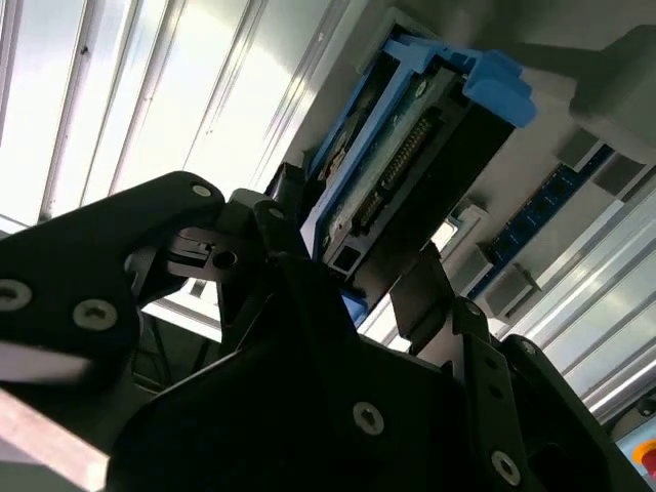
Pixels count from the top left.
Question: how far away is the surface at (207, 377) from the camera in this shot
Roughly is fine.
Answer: about 7 cm

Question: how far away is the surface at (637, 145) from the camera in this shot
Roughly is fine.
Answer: about 12 cm

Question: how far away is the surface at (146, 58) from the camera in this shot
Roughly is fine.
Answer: about 24 cm

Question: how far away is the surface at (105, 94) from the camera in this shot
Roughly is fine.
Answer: about 25 cm

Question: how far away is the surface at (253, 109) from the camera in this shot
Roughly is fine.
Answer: about 25 cm

